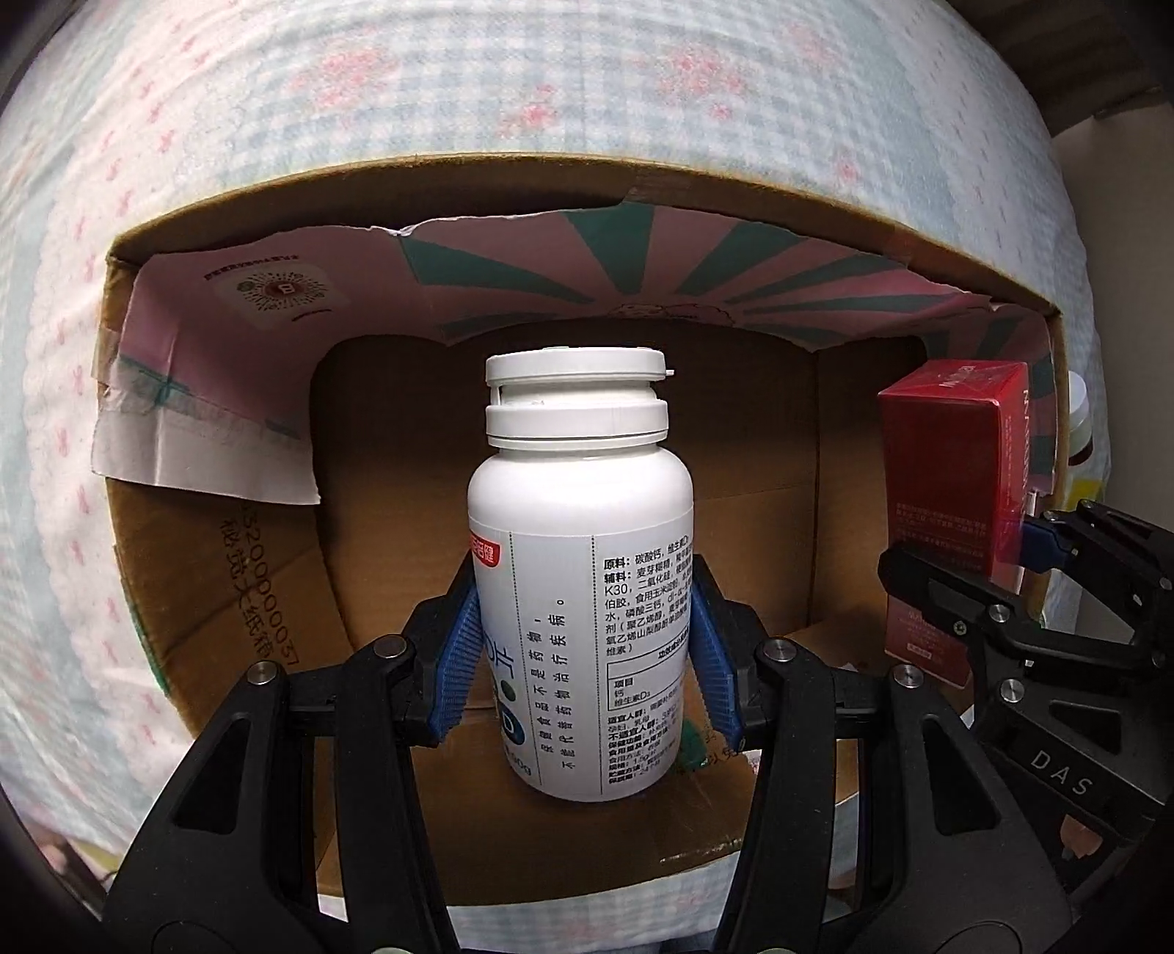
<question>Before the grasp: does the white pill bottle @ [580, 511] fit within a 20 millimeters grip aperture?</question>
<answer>No.</answer>
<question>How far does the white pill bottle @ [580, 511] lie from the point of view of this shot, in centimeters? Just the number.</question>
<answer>7.4</answer>
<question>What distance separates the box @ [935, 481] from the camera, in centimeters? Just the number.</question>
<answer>10.1</answer>
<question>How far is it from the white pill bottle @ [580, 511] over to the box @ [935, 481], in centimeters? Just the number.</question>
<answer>10.5</answer>
